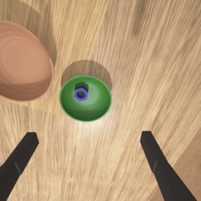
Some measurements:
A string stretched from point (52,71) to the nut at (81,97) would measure 7.4 cm.
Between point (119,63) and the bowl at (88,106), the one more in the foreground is point (119,63).
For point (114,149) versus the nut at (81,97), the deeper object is point (114,149).
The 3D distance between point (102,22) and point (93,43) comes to 3.3 cm.
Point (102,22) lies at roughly 19.8 cm from the camera.
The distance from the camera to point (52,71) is 19.3 cm.
